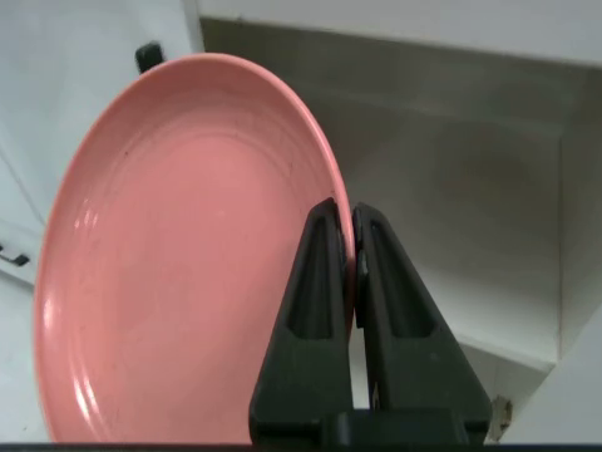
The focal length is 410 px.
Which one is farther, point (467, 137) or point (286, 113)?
point (467, 137)

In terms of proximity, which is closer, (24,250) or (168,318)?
(168,318)

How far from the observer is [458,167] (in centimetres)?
56.5

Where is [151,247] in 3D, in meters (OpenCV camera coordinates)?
(-0.064, 0.010, 0.179)

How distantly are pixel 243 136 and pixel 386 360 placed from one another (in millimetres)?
111

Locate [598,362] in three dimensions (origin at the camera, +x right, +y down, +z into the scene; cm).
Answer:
(22.9, 10.5, 30.5)

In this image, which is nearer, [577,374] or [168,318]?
[168,318]

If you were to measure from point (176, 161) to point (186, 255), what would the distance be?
0.04 m

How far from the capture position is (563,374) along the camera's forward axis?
1.186ft

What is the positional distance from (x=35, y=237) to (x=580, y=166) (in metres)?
0.91

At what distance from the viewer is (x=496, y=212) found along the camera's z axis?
19.82 inches

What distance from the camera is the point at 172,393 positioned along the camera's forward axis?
6.20 inches

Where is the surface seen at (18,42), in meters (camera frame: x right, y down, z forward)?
(-0.306, -0.199, 0.452)

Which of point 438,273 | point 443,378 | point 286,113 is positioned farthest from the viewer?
point 438,273

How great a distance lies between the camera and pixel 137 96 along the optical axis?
0.576 ft

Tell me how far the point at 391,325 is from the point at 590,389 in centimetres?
32.9

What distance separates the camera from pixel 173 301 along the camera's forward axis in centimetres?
16.9

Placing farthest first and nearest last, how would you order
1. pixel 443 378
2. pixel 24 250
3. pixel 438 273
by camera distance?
1. pixel 24 250
2. pixel 438 273
3. pixel 443 378

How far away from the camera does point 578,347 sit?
341 mm

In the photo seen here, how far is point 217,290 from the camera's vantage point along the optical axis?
6.28 inches

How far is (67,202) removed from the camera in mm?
190

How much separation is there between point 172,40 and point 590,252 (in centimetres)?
42.1

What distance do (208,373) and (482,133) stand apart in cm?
58.0
